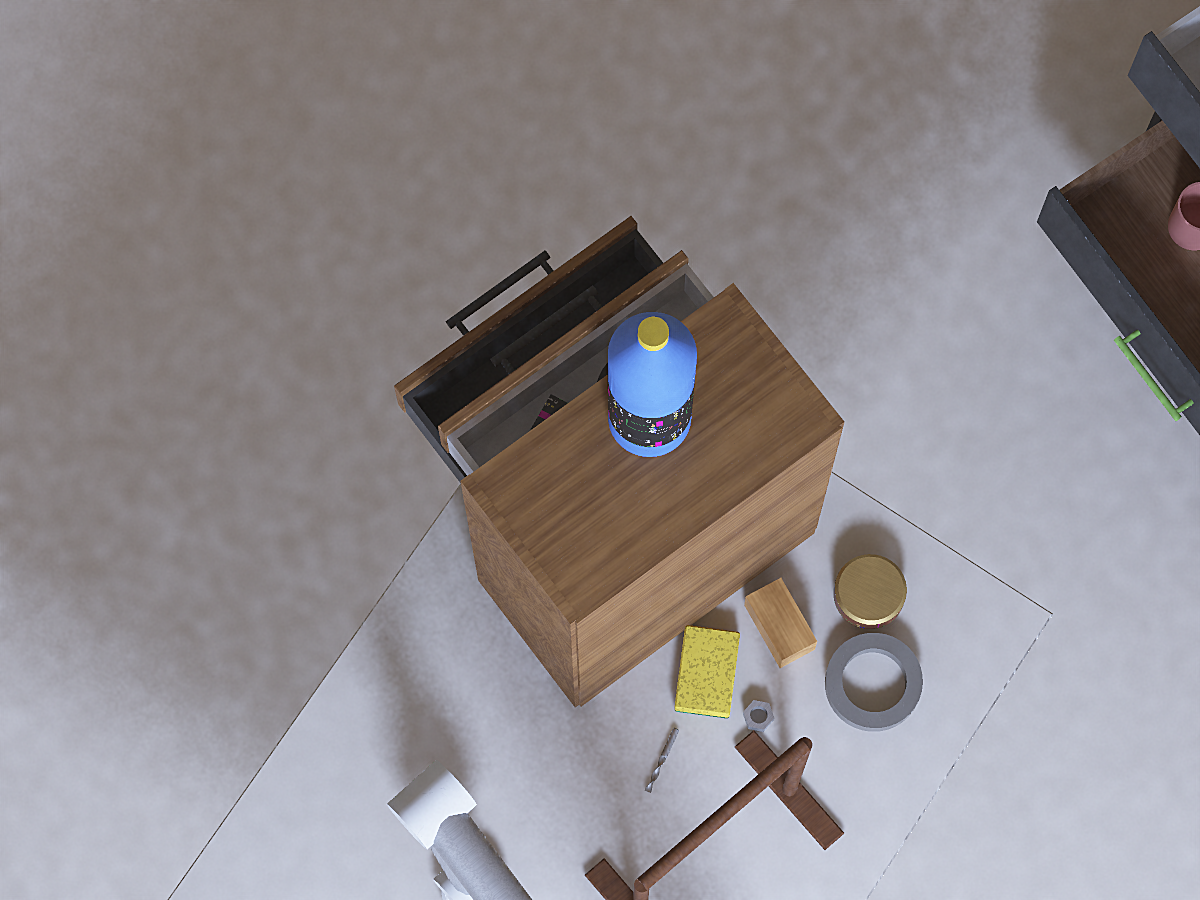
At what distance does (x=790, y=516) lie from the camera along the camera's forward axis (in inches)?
147.31

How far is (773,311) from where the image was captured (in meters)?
4.81

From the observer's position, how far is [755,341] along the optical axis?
351.0 centimetres

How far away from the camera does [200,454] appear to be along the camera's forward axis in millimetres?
4754

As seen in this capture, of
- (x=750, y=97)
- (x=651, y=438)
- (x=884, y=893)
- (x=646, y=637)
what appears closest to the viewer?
(x=651, y=438)

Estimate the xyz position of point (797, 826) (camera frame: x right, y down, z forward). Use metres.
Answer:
(0.231, 0.439, 3.866)

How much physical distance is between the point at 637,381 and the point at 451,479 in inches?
60.11

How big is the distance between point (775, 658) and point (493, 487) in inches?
22.79

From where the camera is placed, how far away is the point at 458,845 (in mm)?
3386

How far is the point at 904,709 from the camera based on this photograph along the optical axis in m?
3.88

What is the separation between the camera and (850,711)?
3.88 metres

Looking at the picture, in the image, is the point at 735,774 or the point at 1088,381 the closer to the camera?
the point at 735,774

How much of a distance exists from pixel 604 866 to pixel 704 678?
0.817ft

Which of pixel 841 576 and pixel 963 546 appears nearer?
pixel 841 576

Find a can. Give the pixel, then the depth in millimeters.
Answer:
[870, 591], 3901 millimeters

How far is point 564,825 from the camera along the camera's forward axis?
12.688ft

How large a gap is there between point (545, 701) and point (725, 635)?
226 millimetres

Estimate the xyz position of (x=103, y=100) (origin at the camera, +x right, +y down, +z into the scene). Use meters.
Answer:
(-0.733, -0.516, 4.891)
